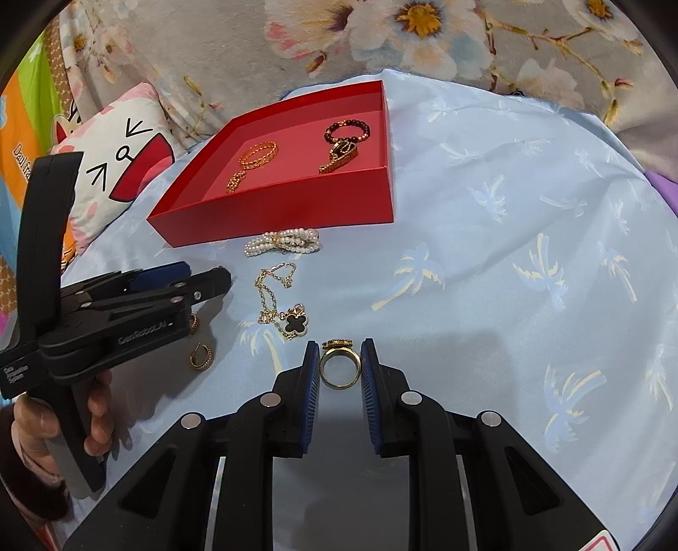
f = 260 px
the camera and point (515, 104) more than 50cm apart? No
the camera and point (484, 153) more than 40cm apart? No
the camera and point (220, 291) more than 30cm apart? No
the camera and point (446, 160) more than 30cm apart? No
